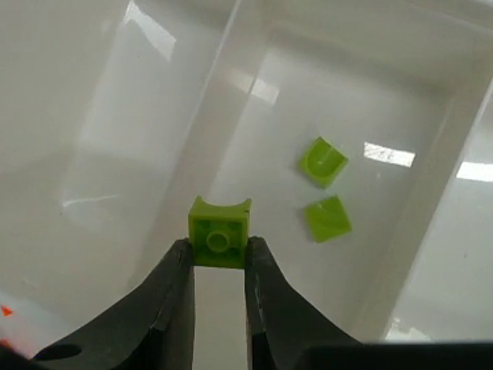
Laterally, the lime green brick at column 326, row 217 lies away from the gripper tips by 4 centimeters right.
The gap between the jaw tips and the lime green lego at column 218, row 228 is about 1 centimeter.
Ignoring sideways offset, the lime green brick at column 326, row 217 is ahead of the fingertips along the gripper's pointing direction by 5 centimeters.
